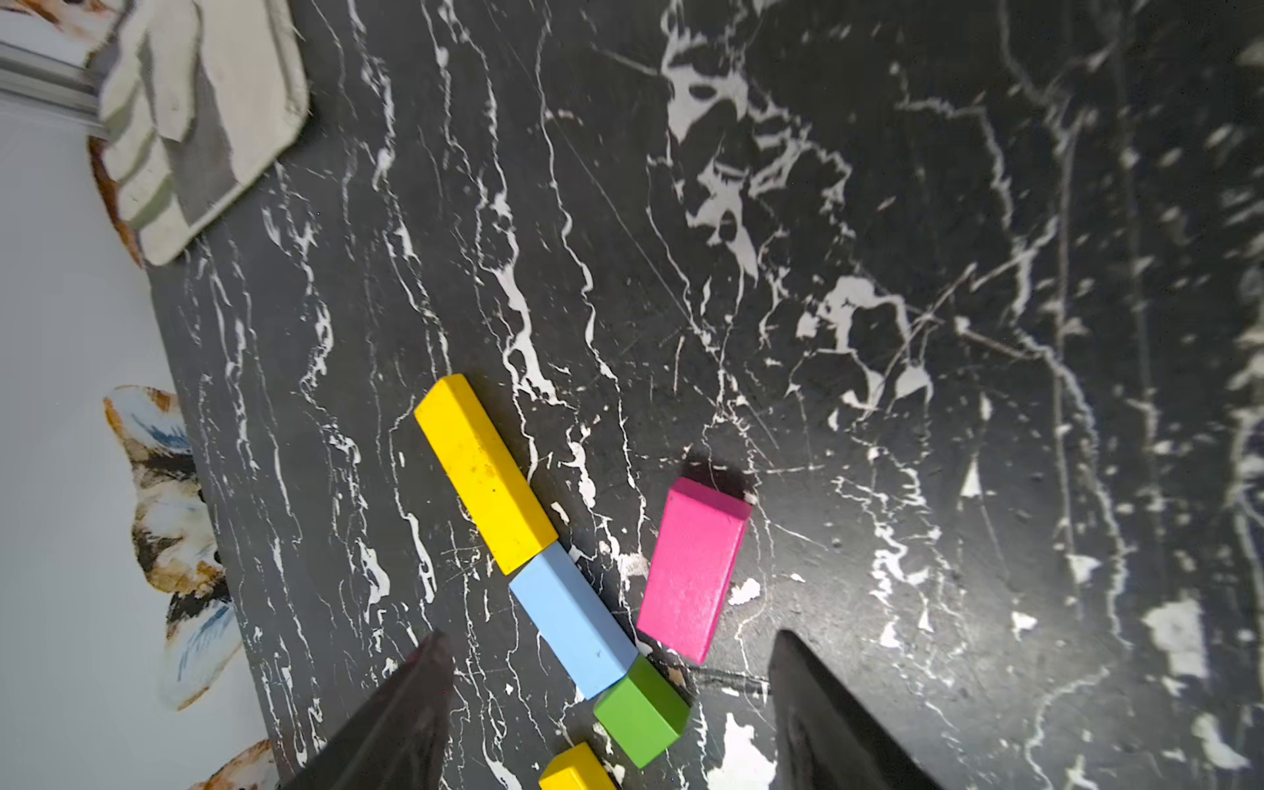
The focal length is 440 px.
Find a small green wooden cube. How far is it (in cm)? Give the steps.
Location: (642, 711)
Edge pixels: (612, 738), (671, 685)
Span in the image = √((671 − 612)² + (738 − 685)²) = 79 px
Real span ≈ 3.4 cm
Distance from the camera = focal length × real span / span in the image = 440 × 3.4 / 79 = 18.9 cm
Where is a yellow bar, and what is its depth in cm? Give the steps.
Location: (476, 459)
Edge pixels: (434, 385), (532, 557)
Span in the image = √((532 − 434)² + (557 − 385)²) = 198 px
Real span ≈ 8.7 cm
Distance from the camera = focal length × real span / span in the image = 440 × 8.7 / 198 = 19.3 cm
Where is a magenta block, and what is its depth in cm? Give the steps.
Location: (704, 517)
Edge pixels: (667, 646), (713, 490)
Span in the image = √((713 − 667)² + (646 − 490)²) = 163 px
Real span ≈ 6.1 cm
Distance from the camera = focal length × real span / span in the image = 440 × 6.1 / 163 = 16.5 cm
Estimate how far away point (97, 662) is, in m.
0.371
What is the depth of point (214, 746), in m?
0.429
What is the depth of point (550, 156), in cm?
17.9
